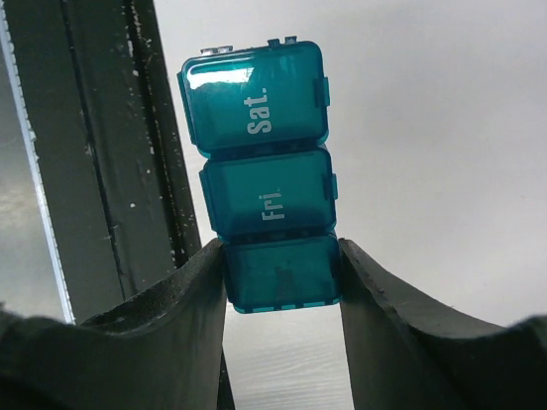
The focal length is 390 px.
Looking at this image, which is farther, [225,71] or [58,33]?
[58,33]

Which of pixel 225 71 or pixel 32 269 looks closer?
pixel 225 71

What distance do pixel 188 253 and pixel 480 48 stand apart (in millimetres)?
341

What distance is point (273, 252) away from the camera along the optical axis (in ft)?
0.43

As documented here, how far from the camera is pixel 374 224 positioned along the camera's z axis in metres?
0.37

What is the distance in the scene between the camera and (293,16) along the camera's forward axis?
0.36 metres

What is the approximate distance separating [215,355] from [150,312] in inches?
1.74

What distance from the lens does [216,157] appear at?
122mm

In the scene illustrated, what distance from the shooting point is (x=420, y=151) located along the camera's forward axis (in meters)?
0.36

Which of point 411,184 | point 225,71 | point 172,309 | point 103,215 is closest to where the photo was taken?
point 172,309

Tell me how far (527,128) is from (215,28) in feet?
1.01

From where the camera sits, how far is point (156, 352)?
66 millimetres

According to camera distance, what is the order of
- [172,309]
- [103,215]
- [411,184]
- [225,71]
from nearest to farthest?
[172,309] → [225,71] → [411,184] → [103,215]

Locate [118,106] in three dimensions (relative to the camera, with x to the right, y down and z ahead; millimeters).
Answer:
(-152, -97, 382)

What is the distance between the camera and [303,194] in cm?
12.4

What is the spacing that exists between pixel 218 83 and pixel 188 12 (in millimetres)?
306

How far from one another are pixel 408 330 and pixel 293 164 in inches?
2.60

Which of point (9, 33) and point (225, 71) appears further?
point (9, 33)

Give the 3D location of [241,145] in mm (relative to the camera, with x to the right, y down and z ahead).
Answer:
(-10, -18, 119)

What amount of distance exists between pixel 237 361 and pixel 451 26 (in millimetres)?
387

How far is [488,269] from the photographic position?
14.33 inches

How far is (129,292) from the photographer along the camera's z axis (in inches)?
15.66

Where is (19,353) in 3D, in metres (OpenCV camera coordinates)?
(-0.025, 0.015, 0.039)
